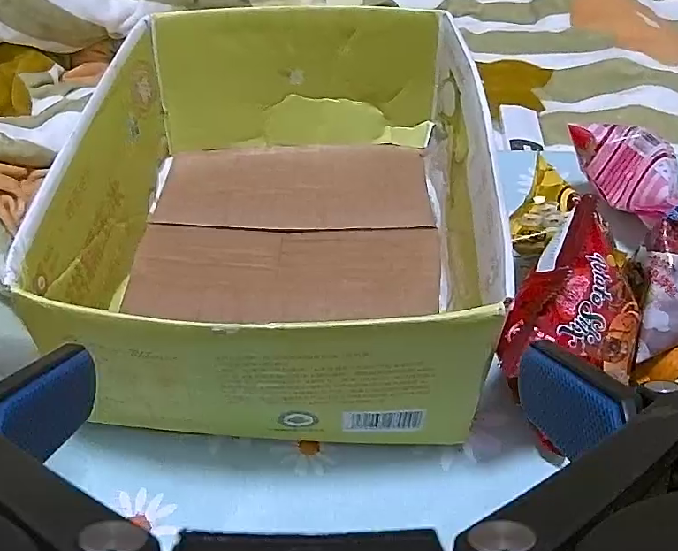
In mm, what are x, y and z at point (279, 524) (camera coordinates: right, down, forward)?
(-32, 140, 350)

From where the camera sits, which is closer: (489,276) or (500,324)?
(500,324)

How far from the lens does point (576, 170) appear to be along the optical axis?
0.539m

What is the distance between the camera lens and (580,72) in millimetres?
936

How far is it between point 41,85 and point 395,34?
66.5cm

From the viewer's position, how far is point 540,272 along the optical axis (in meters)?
0.349

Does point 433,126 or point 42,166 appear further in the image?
point 42,166

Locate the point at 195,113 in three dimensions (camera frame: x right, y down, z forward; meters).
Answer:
(-0.120, -0.135, 0.532)

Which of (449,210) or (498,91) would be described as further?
(498,91)

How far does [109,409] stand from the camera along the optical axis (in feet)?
1.150

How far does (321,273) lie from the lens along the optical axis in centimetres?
46.7

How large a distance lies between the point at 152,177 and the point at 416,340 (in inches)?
11.72

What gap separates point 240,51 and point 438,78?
0.163 meters

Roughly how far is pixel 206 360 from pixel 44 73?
82.9cm

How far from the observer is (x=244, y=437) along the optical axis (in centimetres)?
36.3

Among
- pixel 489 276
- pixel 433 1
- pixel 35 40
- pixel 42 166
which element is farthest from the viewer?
pixel 433 1

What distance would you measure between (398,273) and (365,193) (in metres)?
0.084

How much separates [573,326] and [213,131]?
349mm

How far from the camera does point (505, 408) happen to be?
396 millimetres

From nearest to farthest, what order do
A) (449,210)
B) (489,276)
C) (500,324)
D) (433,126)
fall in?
(500,324)
(489,276)
(449,210)
(433,126)

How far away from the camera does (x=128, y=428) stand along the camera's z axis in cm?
37.9

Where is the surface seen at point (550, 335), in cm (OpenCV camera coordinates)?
(10.7, 3.2, 32.1)

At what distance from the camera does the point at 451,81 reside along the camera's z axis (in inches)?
18.43
